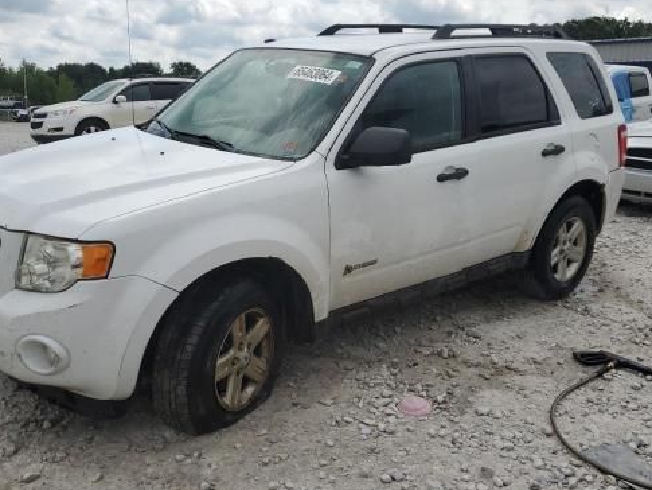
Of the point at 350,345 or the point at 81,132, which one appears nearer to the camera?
the point at 350,345

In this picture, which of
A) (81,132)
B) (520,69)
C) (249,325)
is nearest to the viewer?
(249,325)

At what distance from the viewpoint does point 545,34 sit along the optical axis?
5.46m

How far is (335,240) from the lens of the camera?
144 inches

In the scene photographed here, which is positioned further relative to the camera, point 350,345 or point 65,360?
point 350,345

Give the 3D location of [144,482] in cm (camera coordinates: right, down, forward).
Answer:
(-78, 101, 306)

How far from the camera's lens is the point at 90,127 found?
1512 centimetres

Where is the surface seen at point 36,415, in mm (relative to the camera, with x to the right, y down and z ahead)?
(-1417, 834, 3490)

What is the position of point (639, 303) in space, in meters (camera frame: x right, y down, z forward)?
(2.35, 0.44, 5.53)

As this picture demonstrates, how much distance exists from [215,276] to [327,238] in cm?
64

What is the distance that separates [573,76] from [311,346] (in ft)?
9.14

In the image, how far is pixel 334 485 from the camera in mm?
3107

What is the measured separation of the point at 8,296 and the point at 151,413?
100 centimetres

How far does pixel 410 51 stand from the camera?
4.15 meters

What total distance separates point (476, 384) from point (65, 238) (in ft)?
7.91

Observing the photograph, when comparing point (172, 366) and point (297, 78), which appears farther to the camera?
point (297, 78)

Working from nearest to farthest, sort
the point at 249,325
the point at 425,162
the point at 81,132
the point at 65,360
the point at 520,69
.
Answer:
the point at 65,360, the point at 249,325, the point at 425,162, the point at 520,69, the point at 81,132

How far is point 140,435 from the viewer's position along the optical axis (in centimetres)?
339

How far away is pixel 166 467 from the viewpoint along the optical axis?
10.4 ft

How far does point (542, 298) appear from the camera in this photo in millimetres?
5379

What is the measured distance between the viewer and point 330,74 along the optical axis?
13.1 ft

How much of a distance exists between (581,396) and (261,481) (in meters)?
1.89

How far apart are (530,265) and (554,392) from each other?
1.39 m
